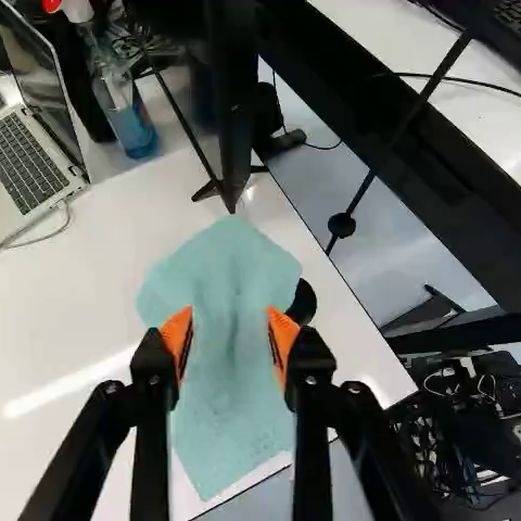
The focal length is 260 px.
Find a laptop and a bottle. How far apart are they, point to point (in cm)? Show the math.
Laptop: pixel (10, 168), depth: about 51.3 cm
Bottle: pixel (115, 91), depth: about 40.6 cm
Offset across the image: about 27.2 cm
Depth offset = 51.3 - 40.6 = 10.7 cm
Straight-line distance = sqrt(offset across the image^2 + depth offset^2) = sqrt(27.2^2 + 10.7^2) = 29.2 cm
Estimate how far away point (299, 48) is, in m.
0.428
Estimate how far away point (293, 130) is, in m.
1.459
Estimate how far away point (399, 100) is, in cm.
29.0
